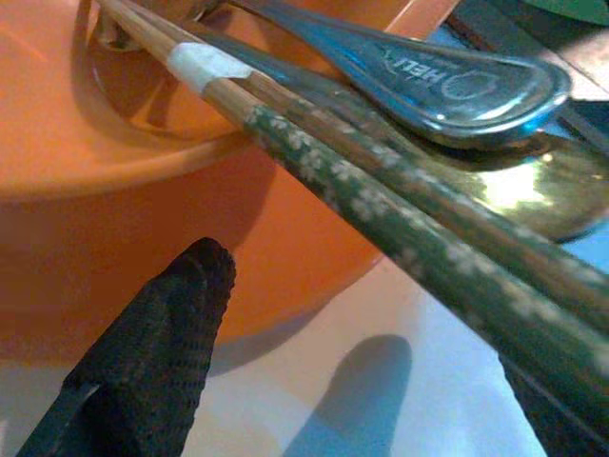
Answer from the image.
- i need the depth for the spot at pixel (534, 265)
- Roughly 4.6 centimetres from the viewpoint.
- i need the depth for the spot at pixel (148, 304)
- Roughly 6.8 centimetres from the viewpoint.
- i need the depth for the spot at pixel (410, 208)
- Roughly 5.3 centimetres from the viewpoint.
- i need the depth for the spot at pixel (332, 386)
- Roughly 12.1 centimetres from the viewpoint.
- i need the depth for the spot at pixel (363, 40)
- Roughly 7.5 centimetres from the viewpoint.
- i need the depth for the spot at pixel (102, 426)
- Roughly 5.8 centimetres from the viewpoint.
